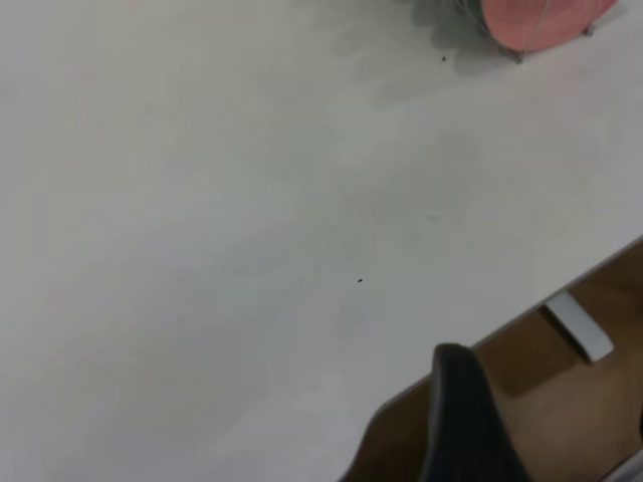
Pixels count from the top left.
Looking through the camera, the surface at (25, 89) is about 51 centimeters away.
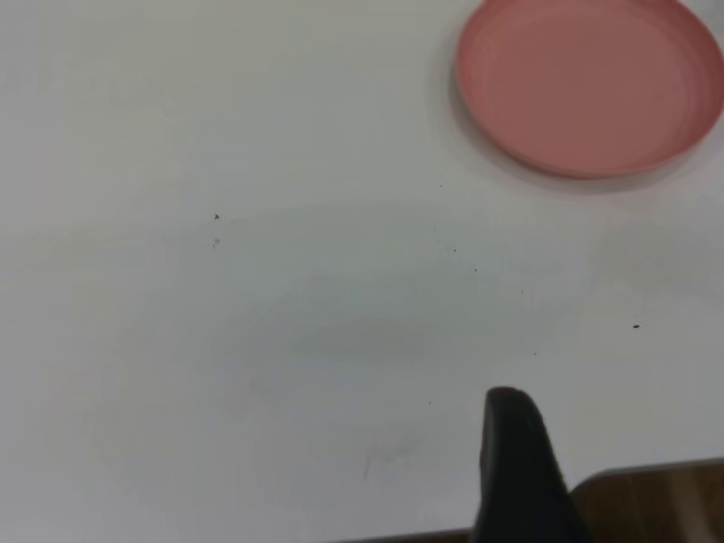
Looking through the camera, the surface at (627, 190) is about 47 centimeters away.
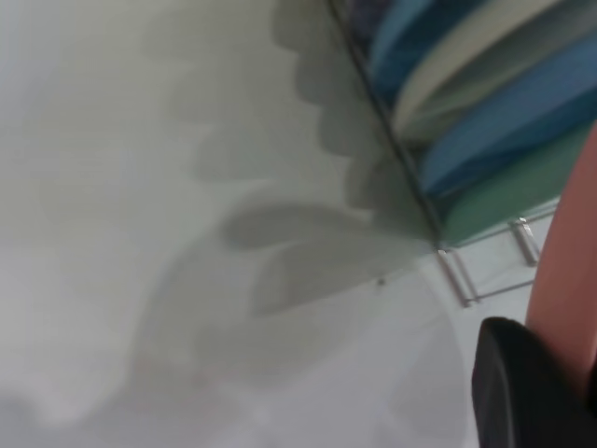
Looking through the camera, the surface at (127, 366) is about 27 centimeters away.
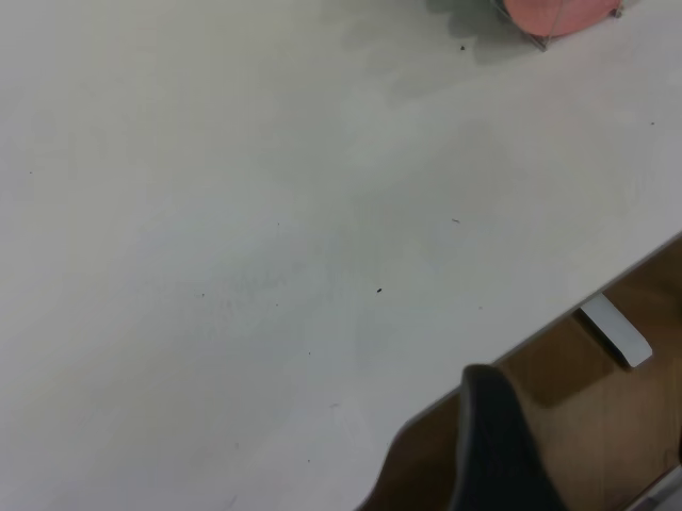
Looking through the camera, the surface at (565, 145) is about 45 centimeters away.
